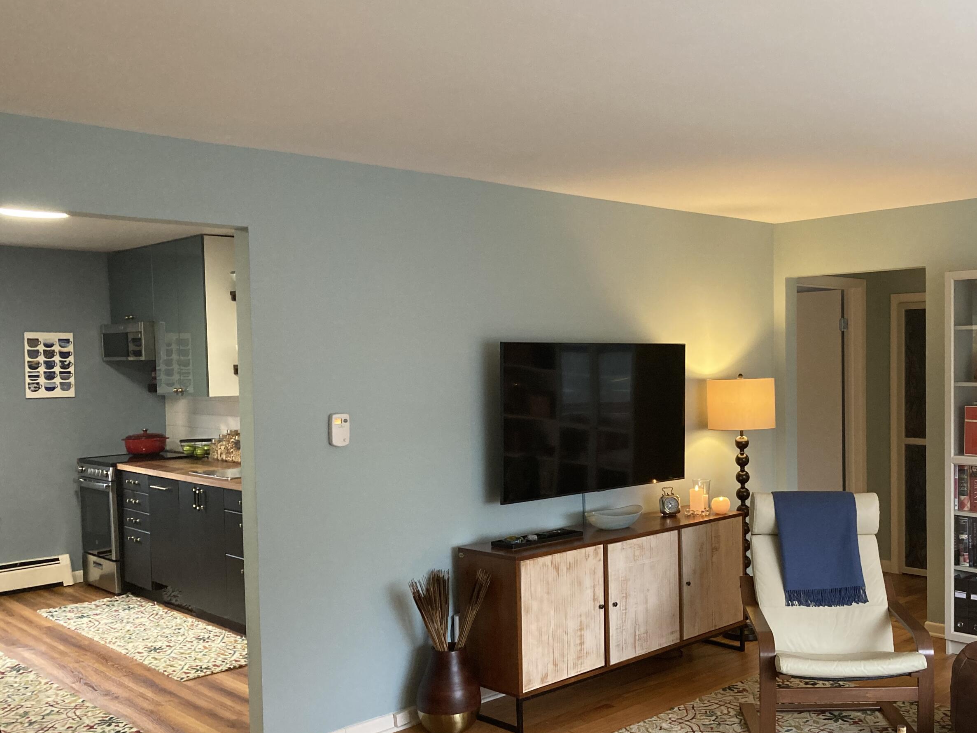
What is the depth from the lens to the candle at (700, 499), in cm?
533.1
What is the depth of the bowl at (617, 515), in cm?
491.7
